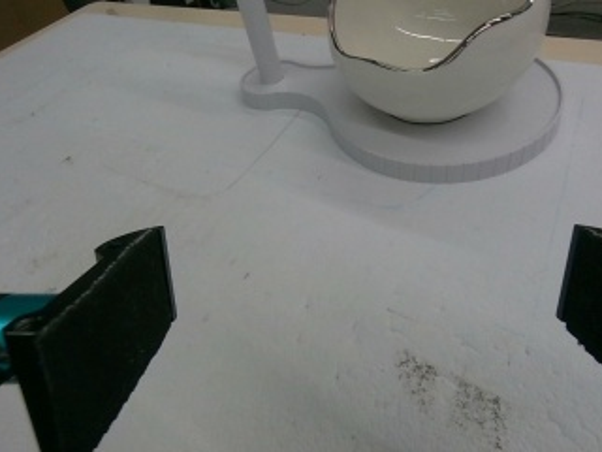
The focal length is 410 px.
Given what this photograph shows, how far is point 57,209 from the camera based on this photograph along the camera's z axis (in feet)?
1.036

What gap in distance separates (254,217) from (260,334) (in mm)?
84

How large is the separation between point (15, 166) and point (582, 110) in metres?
0.459

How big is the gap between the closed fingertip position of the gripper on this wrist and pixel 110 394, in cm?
6.6

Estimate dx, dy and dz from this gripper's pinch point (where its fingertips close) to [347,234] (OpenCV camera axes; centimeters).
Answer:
(1.4, -0.1, 13.6)

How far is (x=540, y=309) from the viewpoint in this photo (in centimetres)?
19.4

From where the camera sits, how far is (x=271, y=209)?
273mm

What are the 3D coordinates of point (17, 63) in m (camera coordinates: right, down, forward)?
(-0.358, -0.207, 0.533)

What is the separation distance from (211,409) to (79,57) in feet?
1.588

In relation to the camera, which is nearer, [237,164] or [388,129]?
[388,129]

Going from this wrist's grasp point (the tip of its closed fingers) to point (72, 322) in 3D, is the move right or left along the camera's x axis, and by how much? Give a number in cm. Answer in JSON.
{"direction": "left", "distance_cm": 4.8}

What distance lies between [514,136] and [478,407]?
173 mm

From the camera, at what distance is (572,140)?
26.3 centimetres

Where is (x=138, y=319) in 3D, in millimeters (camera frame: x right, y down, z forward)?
(-30, 17, 78)

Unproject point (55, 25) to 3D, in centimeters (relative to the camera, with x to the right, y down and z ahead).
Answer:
(-35.2, -28.8, 60.1)

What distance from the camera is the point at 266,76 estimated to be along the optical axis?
0.351 metres

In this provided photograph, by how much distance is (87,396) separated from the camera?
0.210 feet

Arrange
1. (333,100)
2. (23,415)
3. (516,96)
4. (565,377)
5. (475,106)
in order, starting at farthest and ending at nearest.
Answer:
(333,100)
(516,96)
(475,106)
(23,415)
(565,377)

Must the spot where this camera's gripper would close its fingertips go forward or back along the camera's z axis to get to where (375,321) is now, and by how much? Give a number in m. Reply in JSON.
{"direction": "forward", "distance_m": 0.096}

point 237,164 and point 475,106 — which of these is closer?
point 475,106

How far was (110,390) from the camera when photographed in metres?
0.069

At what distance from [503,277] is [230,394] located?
0.492 ft

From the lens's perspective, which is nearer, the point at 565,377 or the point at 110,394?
the point at 110,394

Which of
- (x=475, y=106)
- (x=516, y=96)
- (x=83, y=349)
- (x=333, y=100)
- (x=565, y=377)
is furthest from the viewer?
(x=333, y=100)

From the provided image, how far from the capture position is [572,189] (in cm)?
23.7

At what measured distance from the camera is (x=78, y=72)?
0.478 m

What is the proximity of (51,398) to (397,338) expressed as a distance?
16.7 cm
